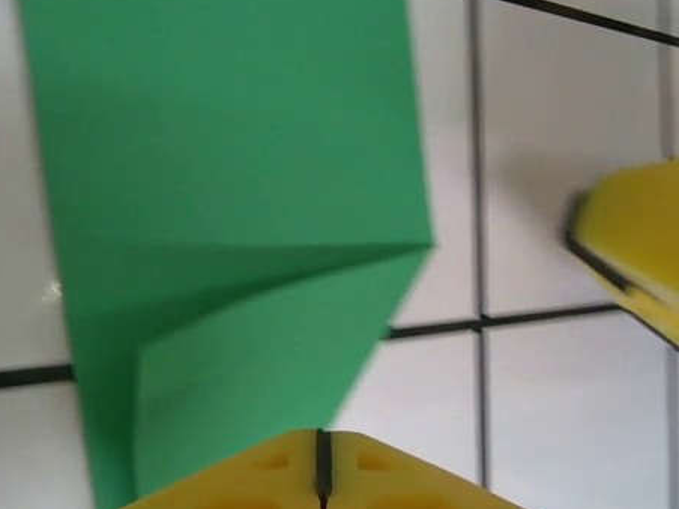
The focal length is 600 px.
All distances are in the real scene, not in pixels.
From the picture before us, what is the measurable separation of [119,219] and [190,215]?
0.015 meters

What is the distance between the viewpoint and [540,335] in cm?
19.2

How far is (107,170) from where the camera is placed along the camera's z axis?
0.397 feet

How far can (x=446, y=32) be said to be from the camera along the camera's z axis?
171mm

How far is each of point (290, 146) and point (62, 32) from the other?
0.181 feet

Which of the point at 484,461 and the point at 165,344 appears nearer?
the point at 165,344

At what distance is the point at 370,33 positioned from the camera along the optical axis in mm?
156

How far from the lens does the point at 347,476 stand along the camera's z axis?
76mm

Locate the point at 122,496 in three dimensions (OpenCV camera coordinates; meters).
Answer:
(-0.046, 0.051, 0.123)

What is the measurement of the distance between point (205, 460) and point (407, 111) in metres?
0.103

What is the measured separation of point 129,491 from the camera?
124 mm

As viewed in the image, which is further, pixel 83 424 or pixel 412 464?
pixel 83 424

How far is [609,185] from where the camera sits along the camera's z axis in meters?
0.121

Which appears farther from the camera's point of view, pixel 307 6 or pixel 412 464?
pixel 307 6

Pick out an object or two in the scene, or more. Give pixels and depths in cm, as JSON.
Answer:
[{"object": "paper", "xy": [229, 152], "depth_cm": 13.5}]

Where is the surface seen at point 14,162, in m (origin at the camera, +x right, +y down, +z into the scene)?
(-0.063, -0.018, 0.112)

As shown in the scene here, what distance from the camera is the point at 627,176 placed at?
118 mm

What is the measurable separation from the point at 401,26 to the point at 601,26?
0.297ft
